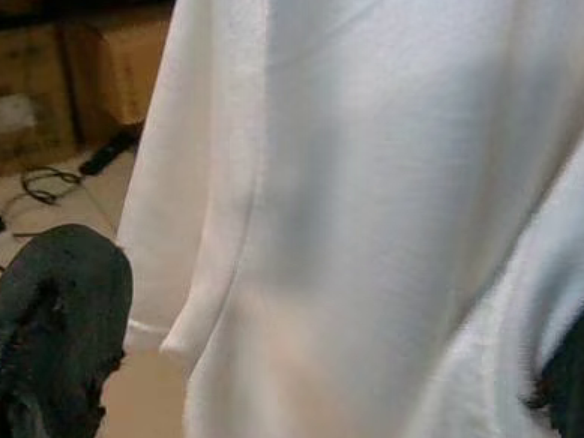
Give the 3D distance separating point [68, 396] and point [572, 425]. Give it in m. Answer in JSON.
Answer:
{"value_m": 0.07}
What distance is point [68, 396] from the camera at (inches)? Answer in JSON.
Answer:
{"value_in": 3}
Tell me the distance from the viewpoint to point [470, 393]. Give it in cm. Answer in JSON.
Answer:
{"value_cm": 10}
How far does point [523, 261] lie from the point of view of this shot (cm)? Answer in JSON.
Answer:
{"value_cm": 8}
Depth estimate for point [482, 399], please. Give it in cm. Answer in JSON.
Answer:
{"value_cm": 9}
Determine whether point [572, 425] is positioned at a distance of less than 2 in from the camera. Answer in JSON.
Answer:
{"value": false}
